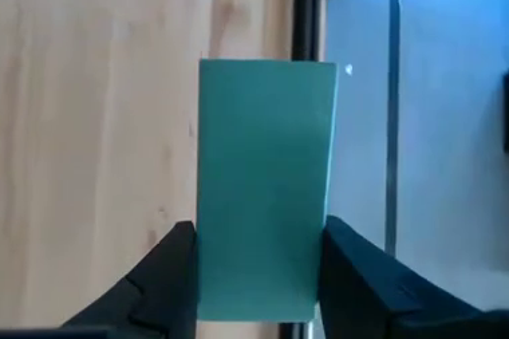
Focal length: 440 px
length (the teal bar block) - 2.3 inches
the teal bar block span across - 1.1 inches
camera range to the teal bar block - 3.7 inches
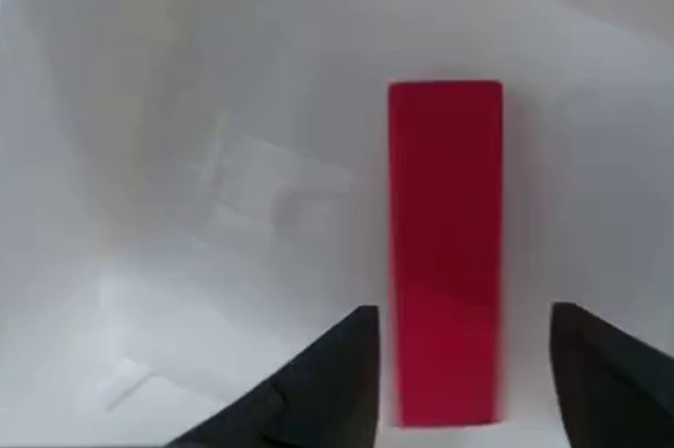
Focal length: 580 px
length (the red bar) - 3.1 inches
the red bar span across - 1.0 inches
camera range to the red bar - 5.0 inches
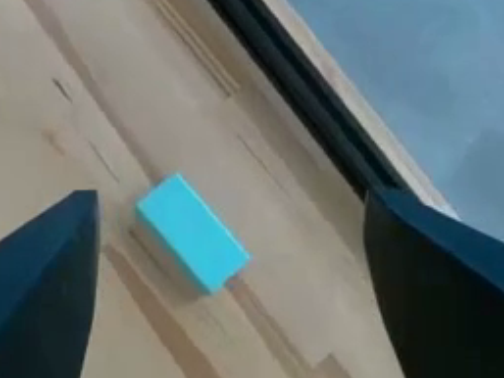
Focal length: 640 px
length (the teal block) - 2.4 inches
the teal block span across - 1.2 inches
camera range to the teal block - 13.2 inches
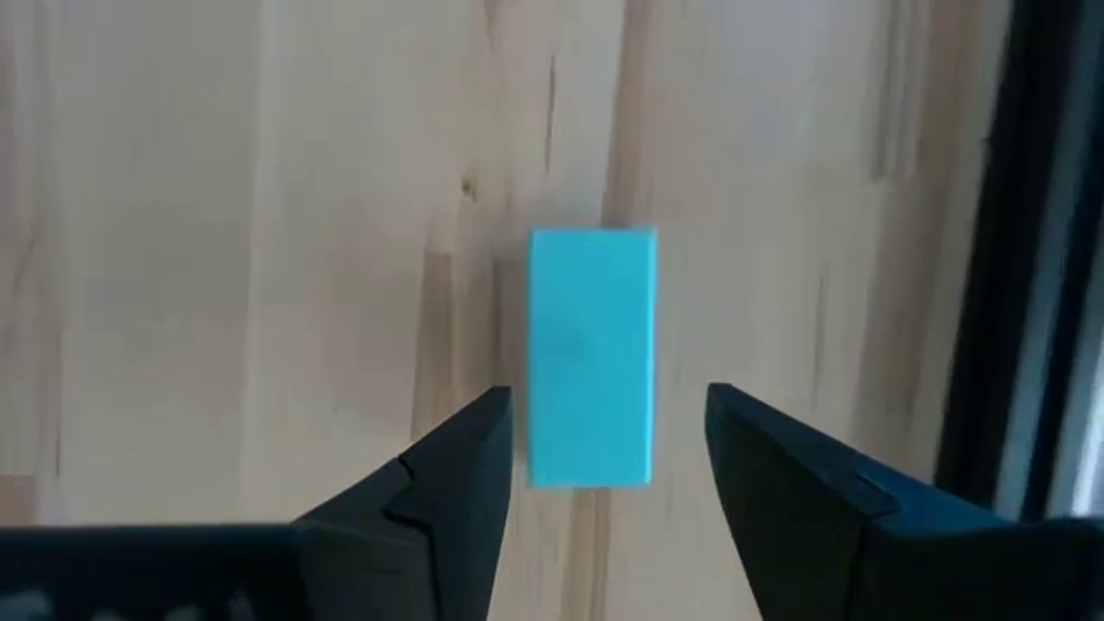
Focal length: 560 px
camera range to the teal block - 5.2 inches
